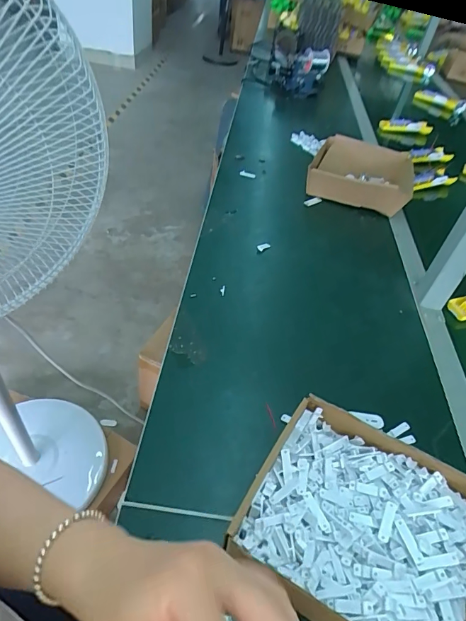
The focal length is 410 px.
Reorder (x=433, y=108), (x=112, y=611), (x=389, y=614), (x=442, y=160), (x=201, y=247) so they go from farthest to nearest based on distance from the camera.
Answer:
(x=433, y=108) → (x=442, y=160) → (x=201, y=247) → (x=389, y=614) → (x=112, y=611)

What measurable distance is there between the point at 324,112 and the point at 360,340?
104.1 cm

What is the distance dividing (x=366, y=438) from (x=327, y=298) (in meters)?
0.29

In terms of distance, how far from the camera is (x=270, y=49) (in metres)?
1.52

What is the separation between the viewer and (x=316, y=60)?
1231mm

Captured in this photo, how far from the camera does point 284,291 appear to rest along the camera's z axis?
0.68 meters

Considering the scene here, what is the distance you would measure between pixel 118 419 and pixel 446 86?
1961mm

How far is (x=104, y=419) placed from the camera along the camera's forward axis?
1.25 meters

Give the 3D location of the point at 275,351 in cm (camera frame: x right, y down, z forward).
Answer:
(6.2, 5.9, 59.1)

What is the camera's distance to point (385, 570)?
1.166 ft

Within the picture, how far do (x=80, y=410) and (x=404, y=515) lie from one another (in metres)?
1.00

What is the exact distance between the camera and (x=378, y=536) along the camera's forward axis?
1.231 ft

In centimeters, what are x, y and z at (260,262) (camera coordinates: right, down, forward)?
(4.9, -8.7, 73.1)

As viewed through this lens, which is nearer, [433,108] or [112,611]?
[112,611]

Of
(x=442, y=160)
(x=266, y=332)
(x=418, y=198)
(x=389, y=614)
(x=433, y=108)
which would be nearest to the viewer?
(x=389, y=614)

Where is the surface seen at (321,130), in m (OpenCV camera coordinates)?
(0.313, -0.636, 1.433)

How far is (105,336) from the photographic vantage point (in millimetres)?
1493

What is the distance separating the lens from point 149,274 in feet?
5.80

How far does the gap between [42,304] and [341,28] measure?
1530 millimetres

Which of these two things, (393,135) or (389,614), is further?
(393,135)

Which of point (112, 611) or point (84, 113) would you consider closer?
point (112, 611)

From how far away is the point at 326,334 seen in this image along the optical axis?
0.63 metres

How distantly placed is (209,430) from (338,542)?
0.19 meters
